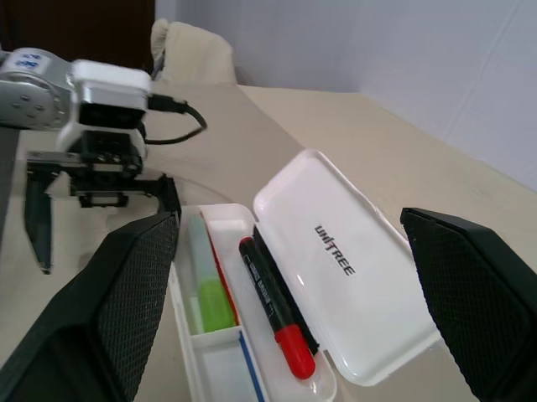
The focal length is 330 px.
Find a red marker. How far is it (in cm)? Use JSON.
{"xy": [288, 334], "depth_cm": 23.7}
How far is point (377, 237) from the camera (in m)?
0.253
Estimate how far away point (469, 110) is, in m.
0.720
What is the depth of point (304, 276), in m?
0.287
